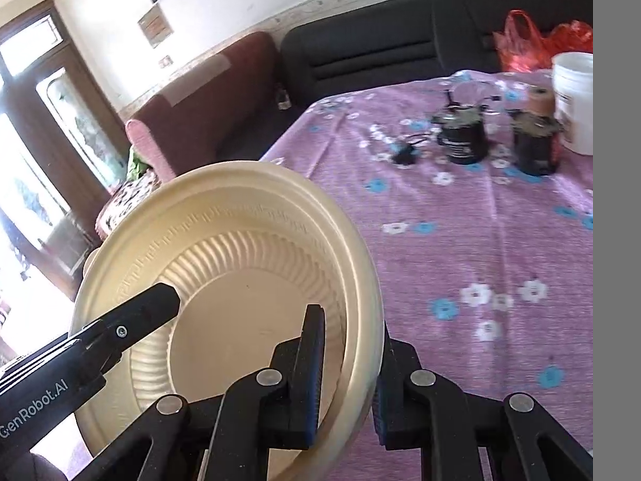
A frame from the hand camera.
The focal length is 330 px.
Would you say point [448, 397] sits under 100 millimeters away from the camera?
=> Yes
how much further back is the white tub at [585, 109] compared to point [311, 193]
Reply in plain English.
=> The front-to-back separation from point [311, 193] back to the white tub at [585, 109] is 104 millimeters.
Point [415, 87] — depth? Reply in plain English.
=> Point [415, 87] sits 550 millimeters from the camera.
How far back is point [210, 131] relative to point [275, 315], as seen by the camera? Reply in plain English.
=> Point [210, 131] is more remote from the camera than point [275, 315] by 1291 millimeters.
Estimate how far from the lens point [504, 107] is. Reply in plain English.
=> The image puts point [504, 107] at a depth of 385 millimeters.
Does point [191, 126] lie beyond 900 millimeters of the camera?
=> Yes
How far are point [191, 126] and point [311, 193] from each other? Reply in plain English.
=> Measured point to point, point [191, 126] and point [311, 193] are 1413 millimeters apart.
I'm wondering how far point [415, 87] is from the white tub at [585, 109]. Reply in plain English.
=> The vector from the white tub at [585, 109] to point [415, 87] has a length of 373 millimeters.
